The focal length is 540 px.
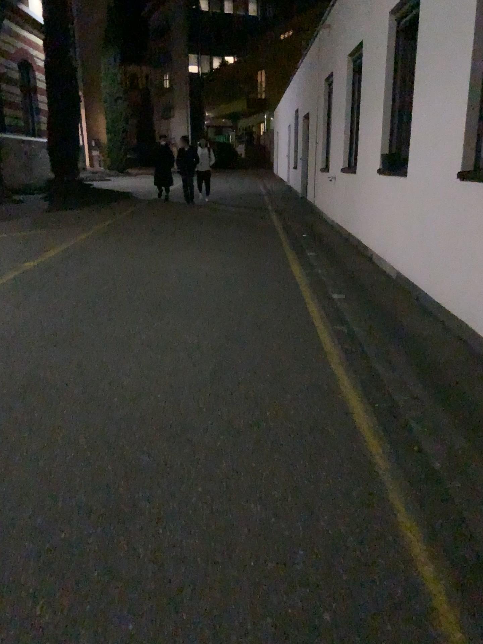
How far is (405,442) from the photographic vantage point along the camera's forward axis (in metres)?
2.69

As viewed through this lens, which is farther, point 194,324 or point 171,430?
point 194,324

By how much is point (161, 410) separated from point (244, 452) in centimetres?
63

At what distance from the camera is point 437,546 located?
2.01 metres

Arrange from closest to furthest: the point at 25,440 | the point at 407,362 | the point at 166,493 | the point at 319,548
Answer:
1. the point at 319,548
2. the point at 166,493
3. the point at 25,440
4. the point at 407,362

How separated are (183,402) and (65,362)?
103 centimetres

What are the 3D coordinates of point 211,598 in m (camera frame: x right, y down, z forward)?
(-0.10, 0.93, 1.75)

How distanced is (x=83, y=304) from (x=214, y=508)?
317 centimetres

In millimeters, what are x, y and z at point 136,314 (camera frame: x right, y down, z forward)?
(-910, -4, 4660)

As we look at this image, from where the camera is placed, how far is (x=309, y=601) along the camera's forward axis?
5.74 ft

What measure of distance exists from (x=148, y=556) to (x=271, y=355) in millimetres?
2075

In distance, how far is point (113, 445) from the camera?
2.64 meters

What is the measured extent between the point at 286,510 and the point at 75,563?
32.7 inches

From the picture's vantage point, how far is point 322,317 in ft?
15.1

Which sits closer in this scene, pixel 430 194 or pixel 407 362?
pixel 407 362

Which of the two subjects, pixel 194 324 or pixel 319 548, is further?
pixel 194 324

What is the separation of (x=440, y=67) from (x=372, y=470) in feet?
10.3

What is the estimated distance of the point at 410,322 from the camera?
4312mm

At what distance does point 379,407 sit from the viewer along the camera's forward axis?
10.1 feet

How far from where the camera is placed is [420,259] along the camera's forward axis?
4.72 m

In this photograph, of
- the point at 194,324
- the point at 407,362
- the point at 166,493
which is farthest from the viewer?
the point at 194,324

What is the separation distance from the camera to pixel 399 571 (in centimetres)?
188

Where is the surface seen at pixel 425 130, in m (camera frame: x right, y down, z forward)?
(1.49, -1.49, 4.33)
